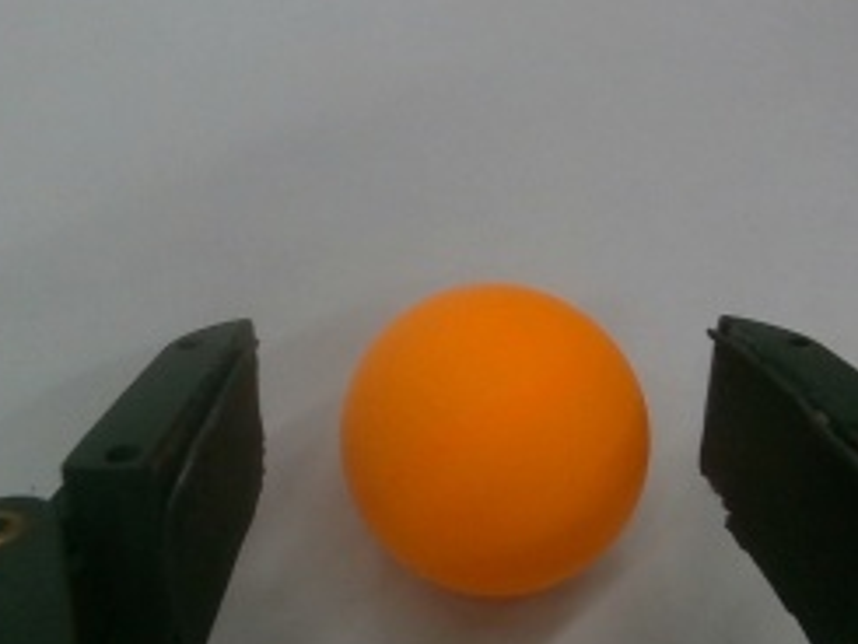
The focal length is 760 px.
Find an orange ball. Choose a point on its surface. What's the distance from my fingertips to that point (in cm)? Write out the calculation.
Where the fingertips would meet: pixel (475, 376), depth ≈ 11.4 cm
Orange ball: pixel (495, 439), depth ≈ 8.6 cm
Ahead = object depth − fingertip depth = 8.6 − 11.4 = -2.8 cm
Right of the fingertips ≈ 0.0 cm
Down from the fingertips ≈ 0.5 cm
Distance = √(ahead² + right² + down²) = √((-2.8)² + 0.0² + 0.5²) = 2.8 cm
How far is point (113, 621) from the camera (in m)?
0.066
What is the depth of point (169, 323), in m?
0.128
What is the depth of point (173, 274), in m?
0.133
